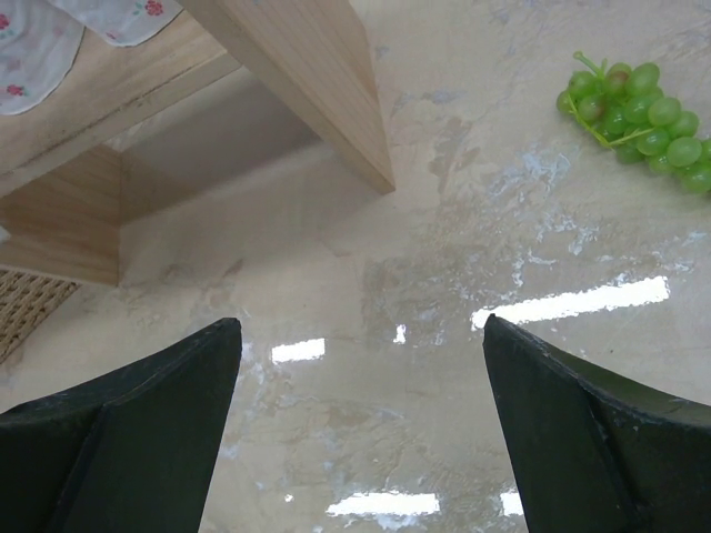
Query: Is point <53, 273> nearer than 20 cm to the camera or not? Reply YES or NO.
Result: NO.
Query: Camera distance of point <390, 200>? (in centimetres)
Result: In camera coordinates, point <390, 200> has a depth of 41.4 cm.
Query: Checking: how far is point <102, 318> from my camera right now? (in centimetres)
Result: The camera is separated from point <102, 318> by 55.5 cm.
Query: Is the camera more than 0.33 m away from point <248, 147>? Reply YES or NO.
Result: YES.
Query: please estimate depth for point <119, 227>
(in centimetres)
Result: The depth of point <119, 227> is 57.9 cm.
